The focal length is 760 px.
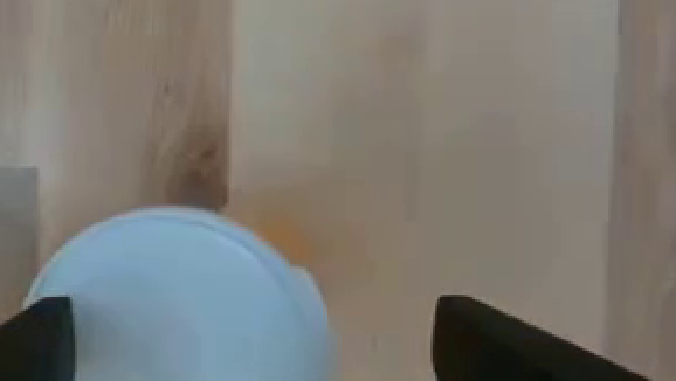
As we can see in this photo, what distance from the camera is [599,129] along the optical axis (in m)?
0.189

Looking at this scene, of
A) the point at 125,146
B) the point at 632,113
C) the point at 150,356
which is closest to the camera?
the point at 150,356

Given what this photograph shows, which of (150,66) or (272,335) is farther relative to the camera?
(150,66)

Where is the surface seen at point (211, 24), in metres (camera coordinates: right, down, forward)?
(-0.029, -0.038, 0.172)

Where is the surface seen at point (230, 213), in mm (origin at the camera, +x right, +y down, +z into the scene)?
(-25, 5, 174)

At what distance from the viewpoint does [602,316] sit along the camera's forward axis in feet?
0.625

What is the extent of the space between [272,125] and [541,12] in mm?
66

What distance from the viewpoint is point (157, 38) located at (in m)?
0.170

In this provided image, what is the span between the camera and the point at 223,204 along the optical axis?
6.84 inches

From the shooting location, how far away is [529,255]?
0.187 m

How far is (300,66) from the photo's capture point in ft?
0.578

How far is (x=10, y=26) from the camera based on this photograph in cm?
16.4

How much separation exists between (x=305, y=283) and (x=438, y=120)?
8.2 cm

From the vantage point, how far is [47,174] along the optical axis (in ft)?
0.545

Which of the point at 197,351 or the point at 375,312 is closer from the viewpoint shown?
the point at 197,351

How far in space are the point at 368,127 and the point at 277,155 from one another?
0.86 inches

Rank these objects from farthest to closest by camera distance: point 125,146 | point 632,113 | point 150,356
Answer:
point 632,113 → point 125,146 → point 150,356

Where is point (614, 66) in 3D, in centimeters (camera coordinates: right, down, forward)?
(6.1, -2.8, 18.9)

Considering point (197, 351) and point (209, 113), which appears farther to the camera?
point (209, 113)

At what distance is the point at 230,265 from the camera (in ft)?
0.347

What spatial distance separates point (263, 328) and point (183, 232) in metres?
0.018

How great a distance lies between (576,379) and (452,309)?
26mm
